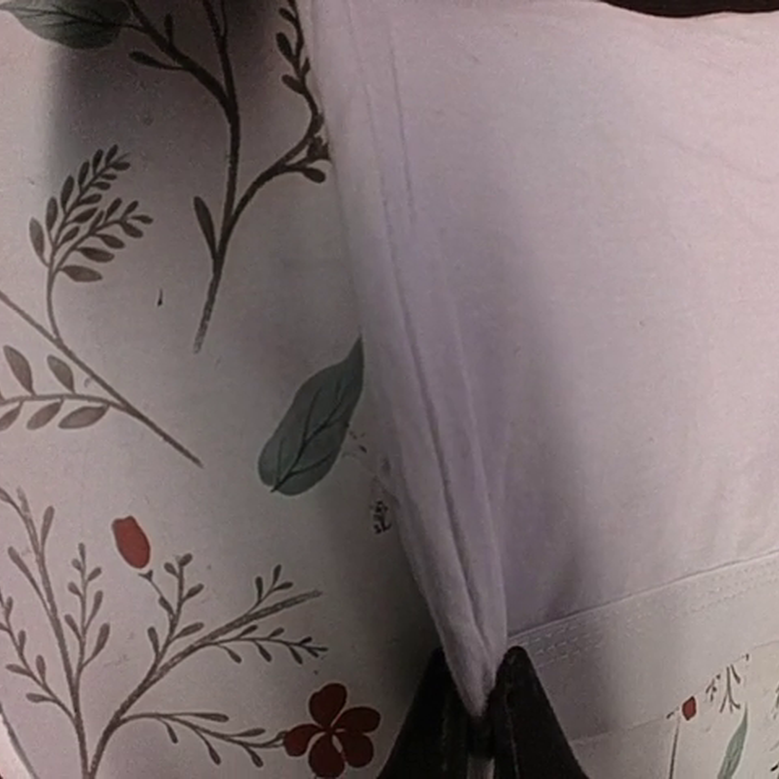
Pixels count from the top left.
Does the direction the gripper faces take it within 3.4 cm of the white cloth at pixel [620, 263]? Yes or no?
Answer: No
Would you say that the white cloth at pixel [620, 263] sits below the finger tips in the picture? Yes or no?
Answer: No
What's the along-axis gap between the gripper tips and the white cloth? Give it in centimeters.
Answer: 5.8
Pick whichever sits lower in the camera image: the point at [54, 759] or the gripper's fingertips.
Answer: The point at [54, 759]
